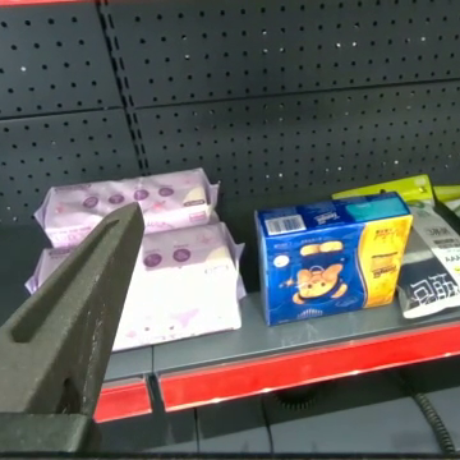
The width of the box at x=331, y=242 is 16.1 cm.
